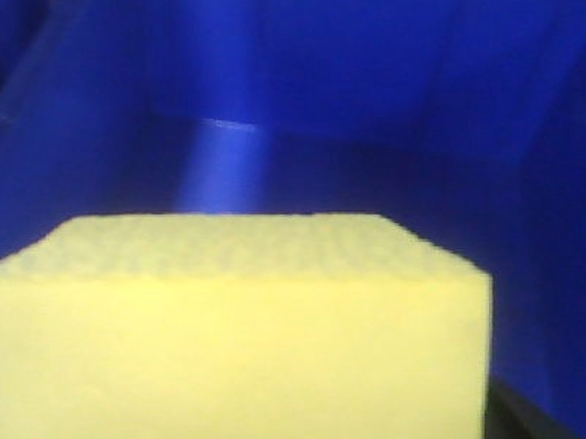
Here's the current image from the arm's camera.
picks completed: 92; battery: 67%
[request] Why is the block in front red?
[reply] It's yellow, not red.
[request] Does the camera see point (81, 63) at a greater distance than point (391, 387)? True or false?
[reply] True
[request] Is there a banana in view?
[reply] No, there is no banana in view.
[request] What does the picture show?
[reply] A yellow block is close to the camera, with the inside of a blue container behind it.
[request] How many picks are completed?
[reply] 92 picks
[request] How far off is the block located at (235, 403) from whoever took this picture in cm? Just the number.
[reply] 8.0
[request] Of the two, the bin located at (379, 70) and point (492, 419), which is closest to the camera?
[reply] point (492, 419)
